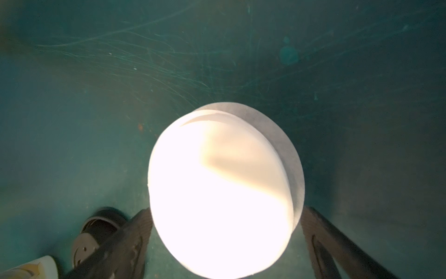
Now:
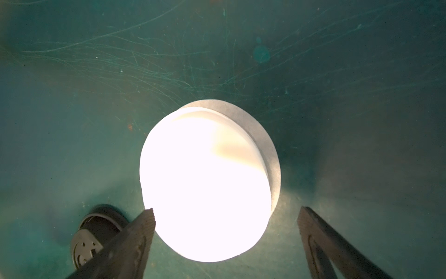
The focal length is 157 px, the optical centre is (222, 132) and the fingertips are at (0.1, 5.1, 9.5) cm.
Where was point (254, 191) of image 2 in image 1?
[273, 206]
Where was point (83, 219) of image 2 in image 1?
[86, 222]
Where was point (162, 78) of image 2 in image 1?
[178, 77]
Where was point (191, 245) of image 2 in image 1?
[199, 259]
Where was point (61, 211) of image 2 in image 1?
[63, 211]
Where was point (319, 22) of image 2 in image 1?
[358, 22]
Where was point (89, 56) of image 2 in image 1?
[102, 52]
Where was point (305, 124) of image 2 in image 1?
[336, 134]
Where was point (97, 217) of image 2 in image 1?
[101, 221]
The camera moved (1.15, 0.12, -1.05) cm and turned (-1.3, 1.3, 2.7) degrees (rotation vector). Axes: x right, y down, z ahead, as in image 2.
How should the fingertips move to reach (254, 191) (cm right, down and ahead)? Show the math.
Match in image 1: (273, 206)
Lens distortion: small
Without the rotation = (273, 206) rotated by (1.3, -1.3, -2.7) degrees = (272, 199)
Shift in x = 272 - 254 = 18 px
Pixels from centre = 272 - 222 = 50 px
Depth = (focal length * move right - pixels from centre * move ahead) / shift = (157 * 1.15 - 50 * (-1.05)) / 18 = (180.55 - (-52.5)) / 18 = 233.05 / 18 = 12.9 cm
Right of the camera: about 2.6 cm
Down from the camera: about 4.6 cm
From the fingertips = (right, down, depth) - fingertips = (2.6, 4.6, 12.9) - (0.1, 5.1, 9.5) = (2.5, -0.5, 3.4) cm
Between the fingers? no
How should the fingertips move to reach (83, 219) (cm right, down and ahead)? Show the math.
Match in image 1: (86, 222)
Lens distortion: small
Without the rotation = (86, 222) rotated by (1.3, -1.3, -2.7) degrees = (86, 225)
Shift in y = 225 - 219 = 6 px, too small to triangulate
Estimated depth: about 18.1 cm
Right of the camera: about -16.1 cm
Down from the camera: about 9.4 cm
From the fingertips = (right, down, depth) - fingertips = (-16.1, 9.4, 18.1) - (0.1, 5.1, 9.5) = (-16.2, 4.3, 8.6) cm
Between the fingers? no
